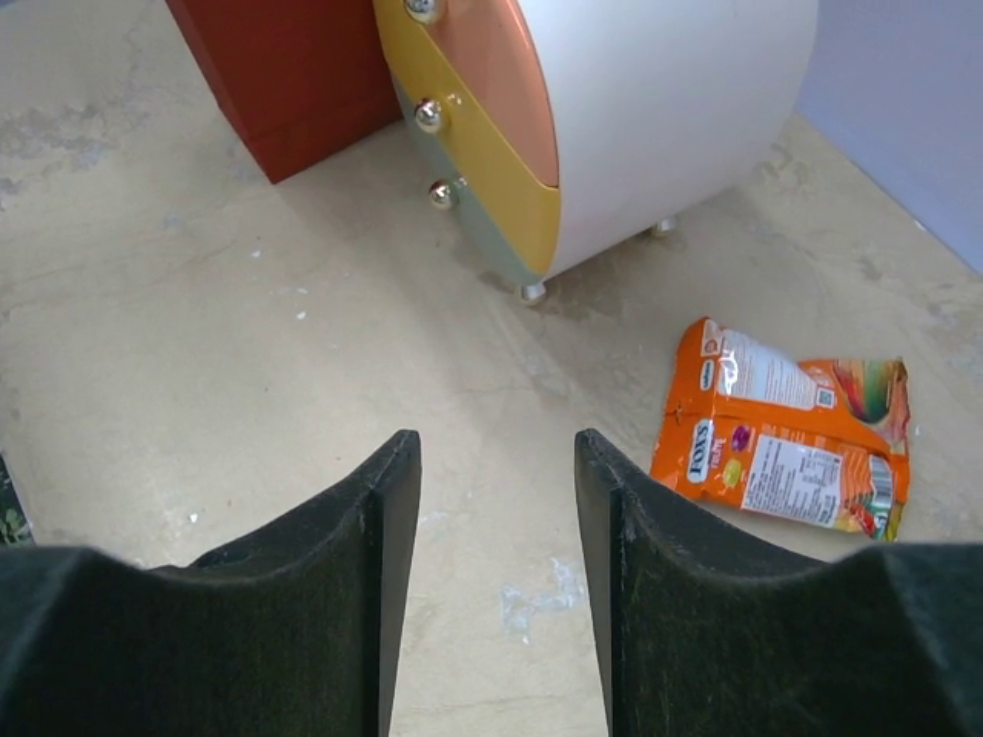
* **claw tip to the orange packet distance (centimetres):** 31
